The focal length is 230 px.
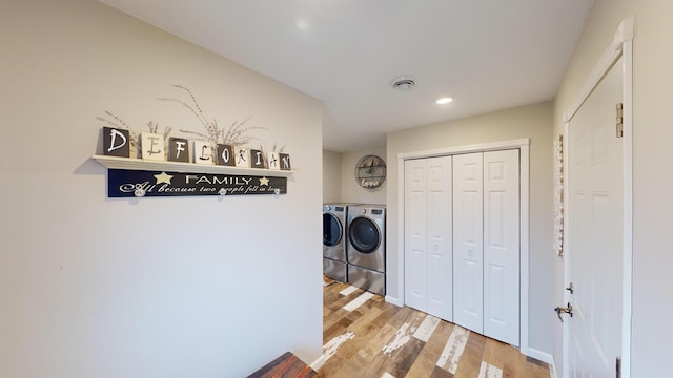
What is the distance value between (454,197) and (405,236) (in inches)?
30.1

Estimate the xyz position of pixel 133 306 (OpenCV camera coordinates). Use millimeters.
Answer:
(-928, 535, 1047)

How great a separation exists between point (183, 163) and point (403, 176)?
2.36 m

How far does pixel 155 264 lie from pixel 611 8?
2093mm

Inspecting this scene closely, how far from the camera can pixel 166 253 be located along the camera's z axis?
1.14 meters

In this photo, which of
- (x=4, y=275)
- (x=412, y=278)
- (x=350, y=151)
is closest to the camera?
(x=4, y=275)

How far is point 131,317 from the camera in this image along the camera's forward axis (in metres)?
1.04

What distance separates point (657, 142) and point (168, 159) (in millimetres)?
1644

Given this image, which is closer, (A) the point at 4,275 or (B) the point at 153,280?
(A) the point at 4,275

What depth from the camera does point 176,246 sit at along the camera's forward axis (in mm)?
1174

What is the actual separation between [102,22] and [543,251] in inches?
127

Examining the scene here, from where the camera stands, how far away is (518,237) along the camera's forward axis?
2.13 metres

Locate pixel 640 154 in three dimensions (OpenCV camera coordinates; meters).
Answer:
(0.79, -0.09, 0.59)

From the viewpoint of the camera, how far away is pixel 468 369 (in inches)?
74.8

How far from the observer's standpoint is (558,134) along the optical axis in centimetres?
165

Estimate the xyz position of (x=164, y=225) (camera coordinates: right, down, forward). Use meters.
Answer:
(-0.85, 0.18, 1.14)

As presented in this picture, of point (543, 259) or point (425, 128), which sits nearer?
point (543, 259)

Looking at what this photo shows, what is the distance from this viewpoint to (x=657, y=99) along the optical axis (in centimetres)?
53

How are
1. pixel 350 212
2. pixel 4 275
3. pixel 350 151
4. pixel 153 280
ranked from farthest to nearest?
pixel 350 151 → pixel 350 212 → pixel 153 280 → pixel 4 275

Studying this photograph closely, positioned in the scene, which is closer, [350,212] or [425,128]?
[425,128]

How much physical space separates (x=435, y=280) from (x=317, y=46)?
264cm

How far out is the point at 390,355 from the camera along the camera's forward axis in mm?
2066

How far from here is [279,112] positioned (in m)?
1.64
